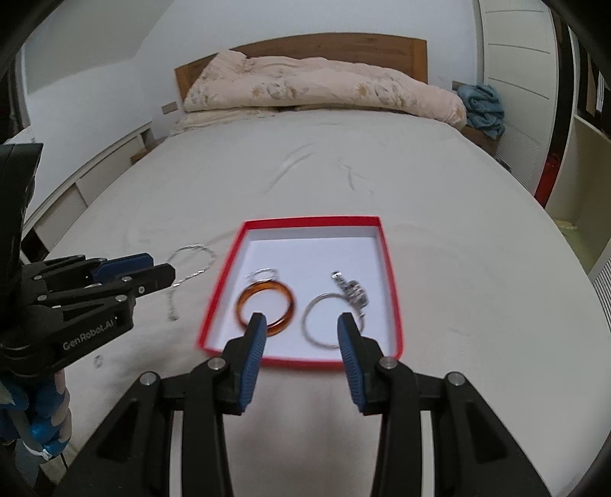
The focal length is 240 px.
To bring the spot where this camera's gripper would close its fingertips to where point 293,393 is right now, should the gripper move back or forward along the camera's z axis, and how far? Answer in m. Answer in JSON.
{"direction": "forward", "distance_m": 0.075}

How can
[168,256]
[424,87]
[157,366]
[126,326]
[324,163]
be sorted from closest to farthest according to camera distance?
[126,326] → [157,366] → [168,256] → [324,163] → [424,87]

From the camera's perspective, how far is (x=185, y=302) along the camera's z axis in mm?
298

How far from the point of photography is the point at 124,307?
9.5cm

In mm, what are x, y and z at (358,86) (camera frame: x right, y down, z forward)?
(280, -854, 923)

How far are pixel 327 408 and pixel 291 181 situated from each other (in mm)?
447

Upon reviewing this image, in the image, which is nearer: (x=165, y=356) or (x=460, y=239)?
(x=165, y=356)

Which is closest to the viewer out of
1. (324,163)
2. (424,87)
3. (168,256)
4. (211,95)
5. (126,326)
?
(126,326)

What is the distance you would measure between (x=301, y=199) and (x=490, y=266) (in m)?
0.360

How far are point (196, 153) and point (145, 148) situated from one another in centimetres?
137.1

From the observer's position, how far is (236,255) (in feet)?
1.057

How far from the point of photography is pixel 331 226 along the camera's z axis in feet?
1.109

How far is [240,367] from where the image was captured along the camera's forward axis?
0.232 ft

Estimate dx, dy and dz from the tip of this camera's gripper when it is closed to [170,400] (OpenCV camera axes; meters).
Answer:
(-0.042, 0.008, -0.074)

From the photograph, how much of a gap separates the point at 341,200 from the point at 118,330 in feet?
1.331

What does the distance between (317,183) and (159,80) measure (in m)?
1.967

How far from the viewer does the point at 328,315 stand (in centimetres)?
26.3

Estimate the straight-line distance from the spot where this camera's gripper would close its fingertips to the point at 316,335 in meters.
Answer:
0.129

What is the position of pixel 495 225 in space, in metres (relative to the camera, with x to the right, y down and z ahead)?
(0.374, -0.062, 0.338)

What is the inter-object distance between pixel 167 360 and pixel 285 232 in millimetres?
248

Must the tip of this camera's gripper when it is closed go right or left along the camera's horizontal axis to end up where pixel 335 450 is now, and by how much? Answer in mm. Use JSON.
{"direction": "right", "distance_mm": 29}

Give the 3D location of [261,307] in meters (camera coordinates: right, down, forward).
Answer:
(-0.050, 0.062, 0.279)

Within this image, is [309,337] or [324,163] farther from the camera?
[324,163]

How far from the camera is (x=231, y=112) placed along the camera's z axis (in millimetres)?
1130

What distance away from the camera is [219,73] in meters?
1.093

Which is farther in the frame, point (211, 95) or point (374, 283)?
point (211, 95)

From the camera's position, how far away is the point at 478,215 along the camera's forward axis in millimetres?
362
